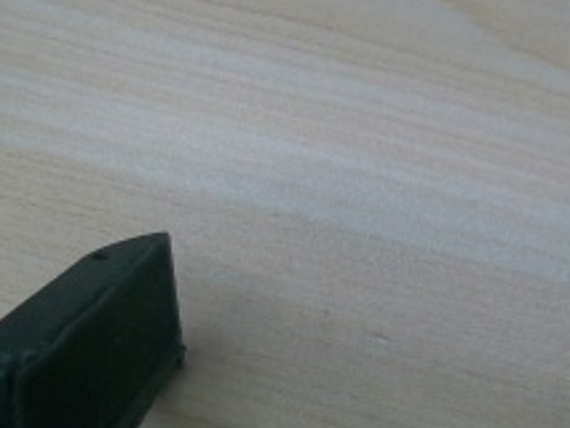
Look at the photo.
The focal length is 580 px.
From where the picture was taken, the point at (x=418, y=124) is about 0.118 meters away.
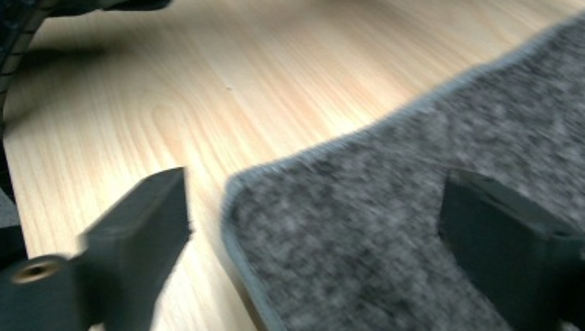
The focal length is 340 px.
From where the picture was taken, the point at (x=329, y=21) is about 0.191 meters away.
